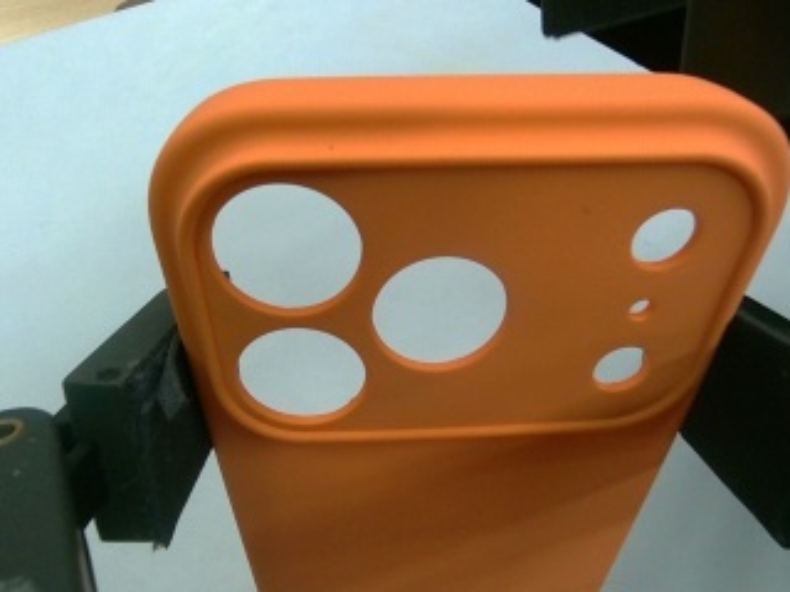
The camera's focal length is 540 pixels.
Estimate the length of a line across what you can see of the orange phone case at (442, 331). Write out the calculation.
Physical span: about 7.2 cm
Edges: (181, 331), (722, 331)
Span in the image = 722 - 181 = 541 px
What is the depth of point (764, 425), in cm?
6.9
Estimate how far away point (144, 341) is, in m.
0.07
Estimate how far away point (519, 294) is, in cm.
6.5
